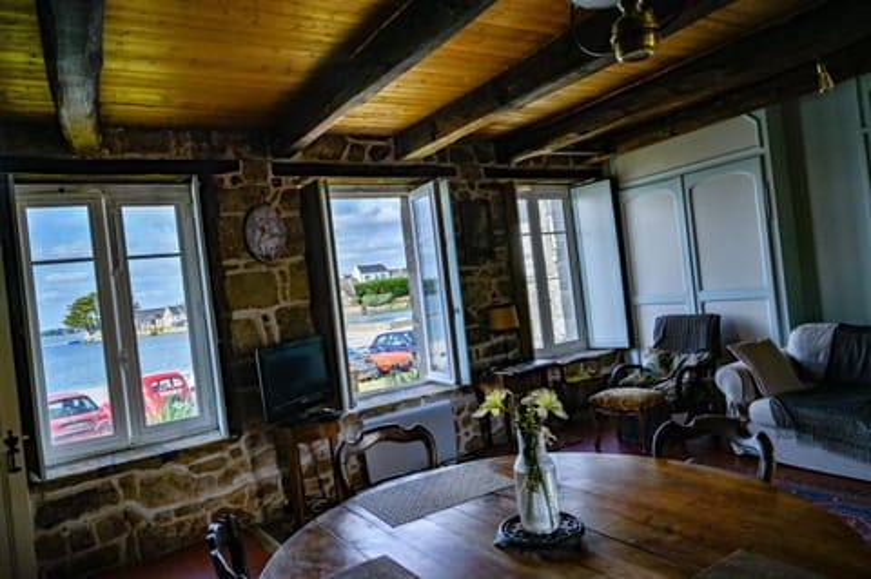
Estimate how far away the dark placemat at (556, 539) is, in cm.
161.6
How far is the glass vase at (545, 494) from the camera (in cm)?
164.9
